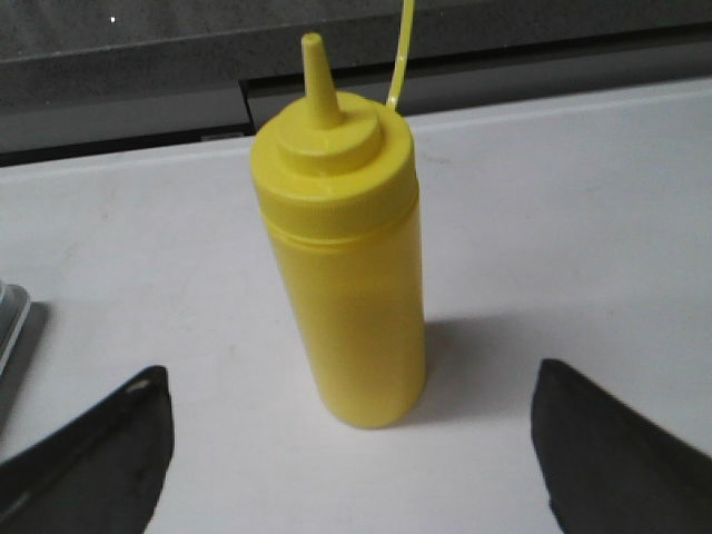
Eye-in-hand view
camera range to the bottle: 0.181 m
the bottle physical width: 0.056 m
